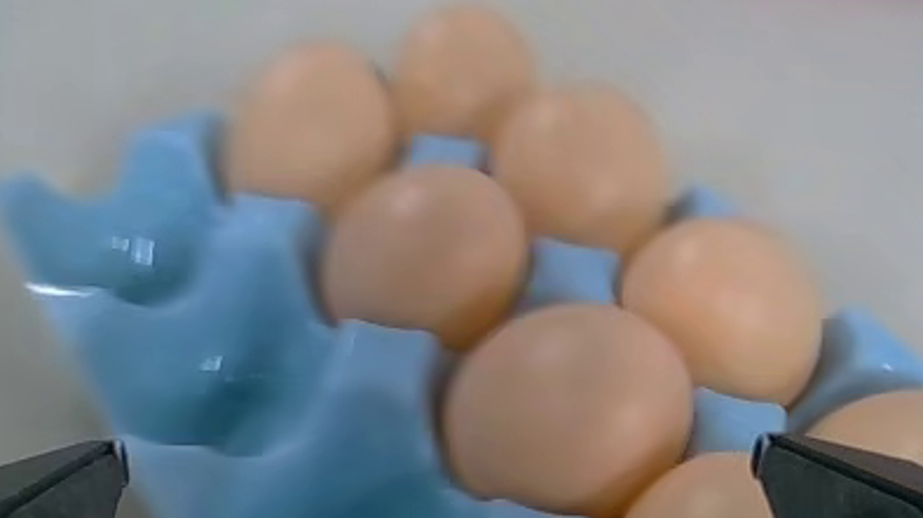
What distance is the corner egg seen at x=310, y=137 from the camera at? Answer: 21 cm
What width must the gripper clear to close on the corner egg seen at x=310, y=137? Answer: 4 cm
